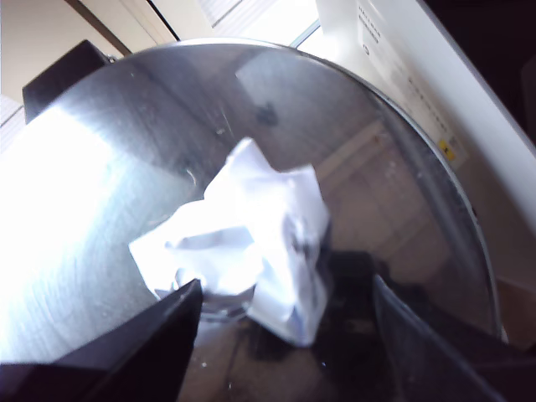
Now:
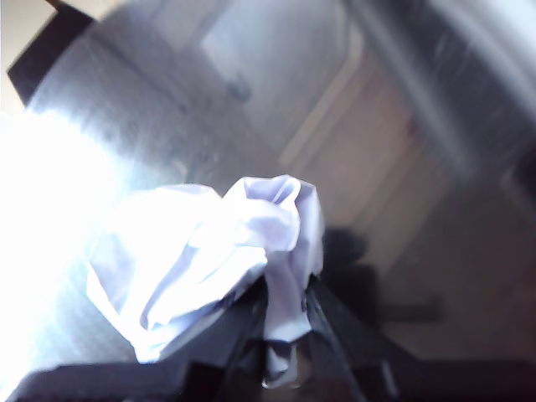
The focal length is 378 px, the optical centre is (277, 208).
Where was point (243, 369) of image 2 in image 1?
on the gripper
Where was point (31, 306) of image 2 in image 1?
out of view
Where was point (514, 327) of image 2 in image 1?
out of view
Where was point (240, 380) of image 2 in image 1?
on the gripper
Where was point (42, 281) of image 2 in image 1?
out of view
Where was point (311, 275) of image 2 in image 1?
on the gripper
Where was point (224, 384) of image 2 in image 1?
on the gripper
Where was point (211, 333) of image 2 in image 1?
on the gripper
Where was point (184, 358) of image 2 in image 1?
on the gripper
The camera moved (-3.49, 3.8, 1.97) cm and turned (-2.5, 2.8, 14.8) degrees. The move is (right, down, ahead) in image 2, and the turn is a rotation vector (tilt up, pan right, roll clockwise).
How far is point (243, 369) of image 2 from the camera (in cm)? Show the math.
In image 1: it moves with the camera, so can't triangulate
Estimated depth ≈ 9.0 cm
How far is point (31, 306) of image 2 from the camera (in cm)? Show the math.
In image 1: out of view, so can't triangulate
Estimated depth ≈ 18.7 cm
